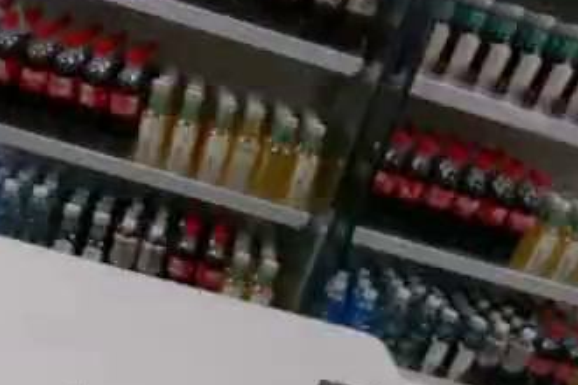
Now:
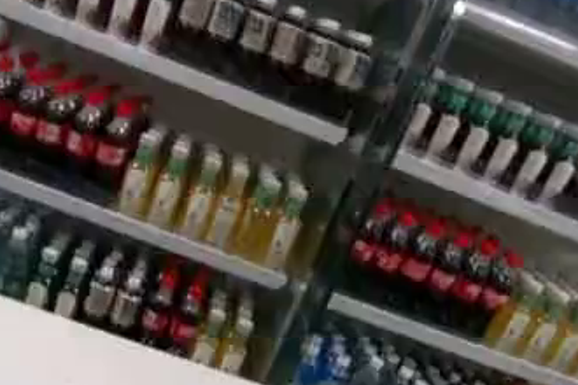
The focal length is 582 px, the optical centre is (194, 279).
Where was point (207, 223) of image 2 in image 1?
[225, 166]
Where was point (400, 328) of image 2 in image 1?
[425, 257]
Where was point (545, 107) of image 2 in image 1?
[569, 17]
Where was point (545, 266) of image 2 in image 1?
[573, 184]
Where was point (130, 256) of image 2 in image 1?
[151, 206]
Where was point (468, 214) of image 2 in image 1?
[491, 136]
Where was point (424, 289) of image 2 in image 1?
[449, 217]
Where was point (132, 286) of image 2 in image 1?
[155, 235]
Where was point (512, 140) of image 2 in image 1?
[535, 56]
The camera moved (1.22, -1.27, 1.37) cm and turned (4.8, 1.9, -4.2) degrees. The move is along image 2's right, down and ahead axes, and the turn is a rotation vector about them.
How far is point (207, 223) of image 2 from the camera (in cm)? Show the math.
Match in image 1: (225, 166)
Lens distortion: small
Corrected for the turn = (225, 166) rotated by (-4.8, -1.9, 4.2) degrees = (212, 218)
Parallax in x = 212 - 207 = 5 px, too small to triangulate
Depth by eye: about 136.5 cm
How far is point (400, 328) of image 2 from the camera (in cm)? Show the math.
Match in image 1: (425, 257)
Lens distortion: small
Corrected for the turn = (425, 257) rotated by (-4.8, -1.9, 4.2) degrees = (402, 322)
Parallax in y = 322 - 328 = -6 px, too small to triangulate
Depth by eye: about 138.7 cm
